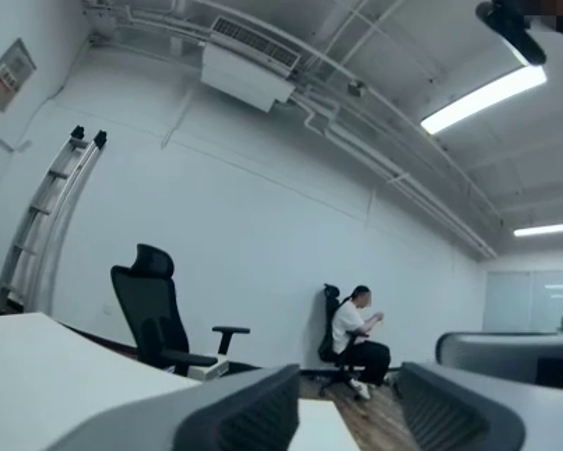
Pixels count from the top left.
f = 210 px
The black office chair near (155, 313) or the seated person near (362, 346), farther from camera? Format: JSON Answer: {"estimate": "seated person"}
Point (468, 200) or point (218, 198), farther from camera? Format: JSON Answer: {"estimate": "point (468, 200)"}
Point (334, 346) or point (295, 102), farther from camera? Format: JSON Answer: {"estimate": "point (295, 102)"}
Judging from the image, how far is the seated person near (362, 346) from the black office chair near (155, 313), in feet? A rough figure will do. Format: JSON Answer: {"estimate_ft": 5}
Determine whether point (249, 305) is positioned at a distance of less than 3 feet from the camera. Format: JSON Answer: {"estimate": false}
